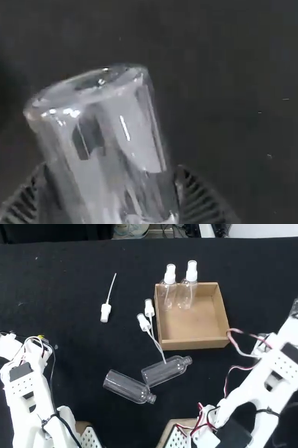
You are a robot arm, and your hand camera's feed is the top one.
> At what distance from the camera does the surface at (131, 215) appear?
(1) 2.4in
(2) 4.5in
(2)
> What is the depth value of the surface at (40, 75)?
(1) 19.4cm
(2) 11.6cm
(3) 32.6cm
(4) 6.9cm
(1)
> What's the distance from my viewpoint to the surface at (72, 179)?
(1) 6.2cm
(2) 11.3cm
(2)
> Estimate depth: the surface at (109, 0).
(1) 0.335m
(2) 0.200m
(2)
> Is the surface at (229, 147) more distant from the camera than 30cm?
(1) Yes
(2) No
(2)
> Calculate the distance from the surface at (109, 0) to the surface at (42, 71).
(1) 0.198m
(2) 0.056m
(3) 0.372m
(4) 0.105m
(2)
